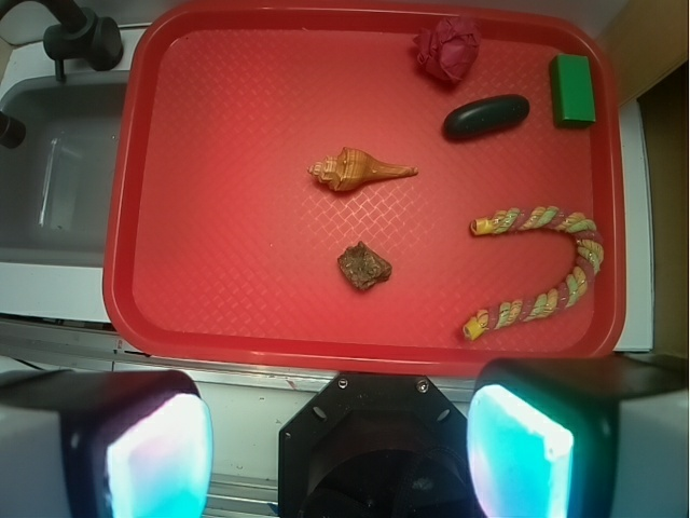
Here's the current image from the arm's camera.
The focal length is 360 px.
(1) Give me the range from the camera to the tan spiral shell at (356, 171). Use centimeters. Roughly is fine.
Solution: The tan spiral shell at (356, 171) sits about 27cm away.
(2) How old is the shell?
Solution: The photo can't show how old the shell is.
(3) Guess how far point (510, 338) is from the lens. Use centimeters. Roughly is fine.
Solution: The camera is 27cm from point (510, 338).
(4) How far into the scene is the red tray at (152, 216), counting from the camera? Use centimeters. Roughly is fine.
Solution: Somewhere near 29cm.
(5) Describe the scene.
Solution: A red tray holds a few small, separate objects: a spiral shell, a rough brown lump, a dark oval object, a green block, a crumpled dark red ball and a curved multicolored rope. A grey sink with a dark faucet is to the left. The gripper's two glowing fingers show at the bottom of the view.
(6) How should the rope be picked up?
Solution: Pinch it across one strand and lift slowly.
